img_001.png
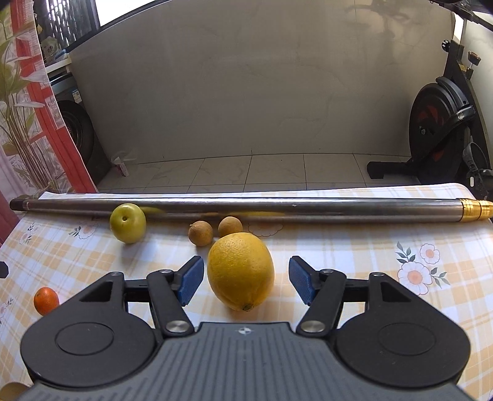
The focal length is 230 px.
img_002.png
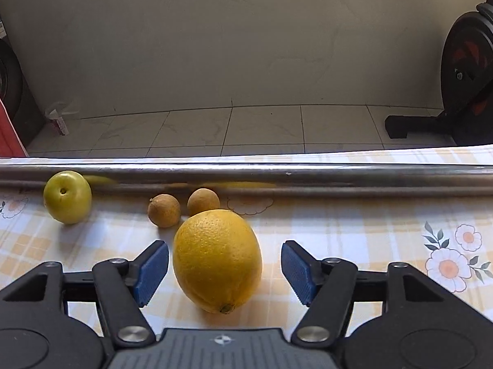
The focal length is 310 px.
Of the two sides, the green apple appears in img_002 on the left.
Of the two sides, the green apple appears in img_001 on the left.
